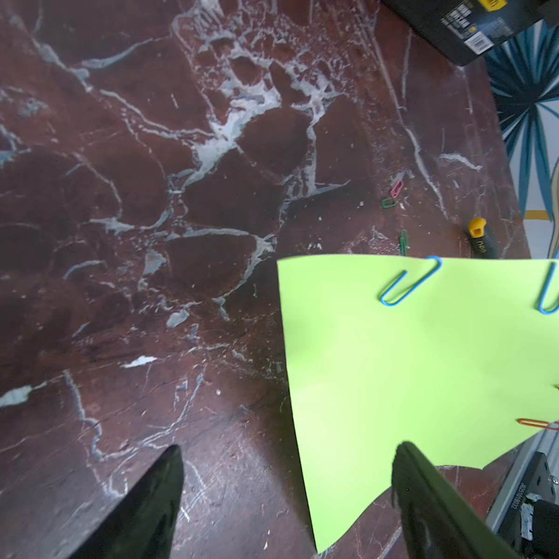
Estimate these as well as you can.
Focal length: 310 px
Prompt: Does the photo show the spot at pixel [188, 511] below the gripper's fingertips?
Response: Yes

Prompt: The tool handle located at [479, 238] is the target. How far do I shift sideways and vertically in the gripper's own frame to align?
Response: Right: 24.2 cm / down: 5.0 cm

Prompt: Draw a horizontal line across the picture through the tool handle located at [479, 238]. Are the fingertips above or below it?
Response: Below

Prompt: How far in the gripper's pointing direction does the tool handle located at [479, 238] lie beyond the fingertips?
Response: 31.6 cm

